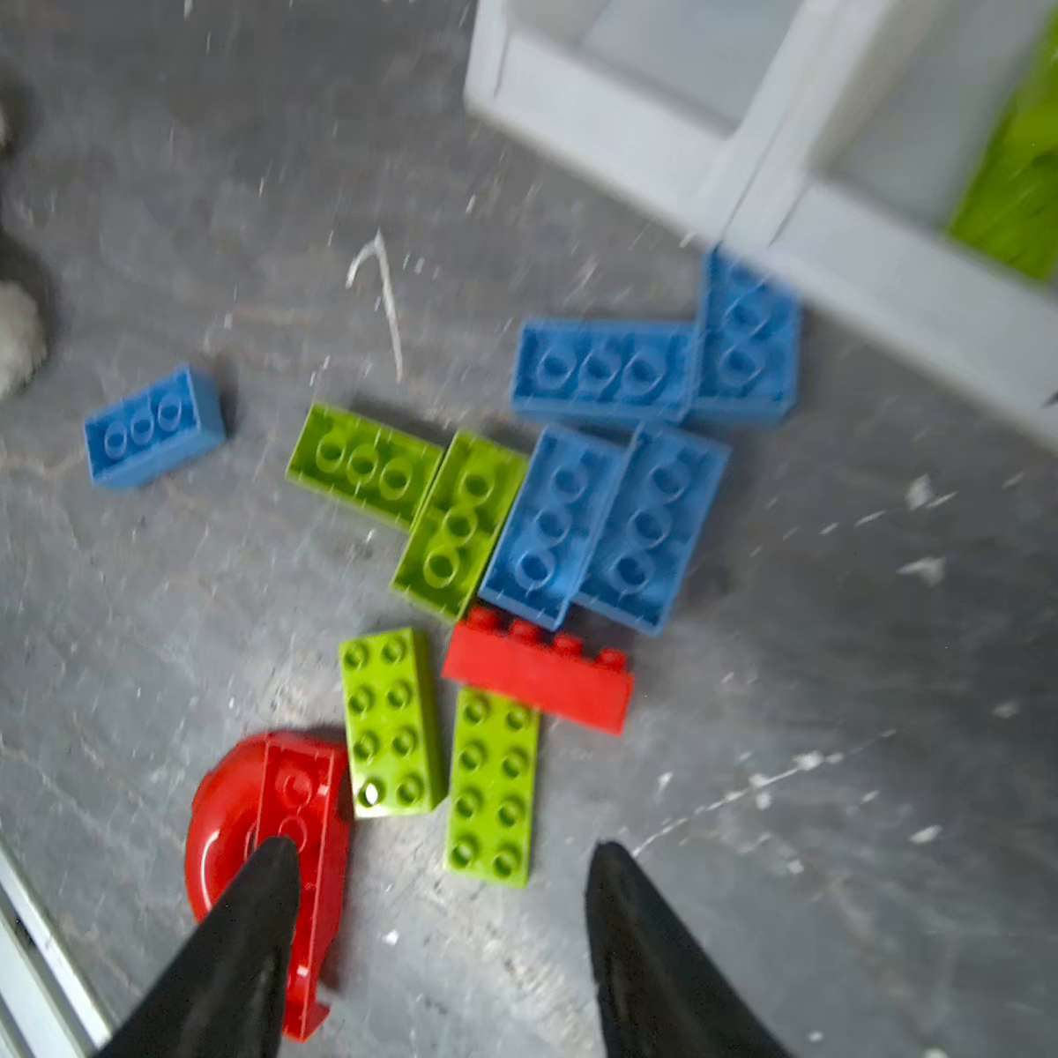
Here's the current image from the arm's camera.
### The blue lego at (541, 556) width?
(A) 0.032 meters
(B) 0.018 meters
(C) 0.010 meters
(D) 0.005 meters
A

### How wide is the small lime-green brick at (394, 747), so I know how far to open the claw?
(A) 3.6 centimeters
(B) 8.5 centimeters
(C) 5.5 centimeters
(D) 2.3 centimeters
A

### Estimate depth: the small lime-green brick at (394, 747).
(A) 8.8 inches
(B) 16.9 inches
A

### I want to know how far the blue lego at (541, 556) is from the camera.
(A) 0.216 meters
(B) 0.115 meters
A

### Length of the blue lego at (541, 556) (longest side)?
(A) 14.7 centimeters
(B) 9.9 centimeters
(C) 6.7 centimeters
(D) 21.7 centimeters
C

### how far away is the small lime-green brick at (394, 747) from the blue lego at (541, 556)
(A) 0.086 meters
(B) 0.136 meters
A

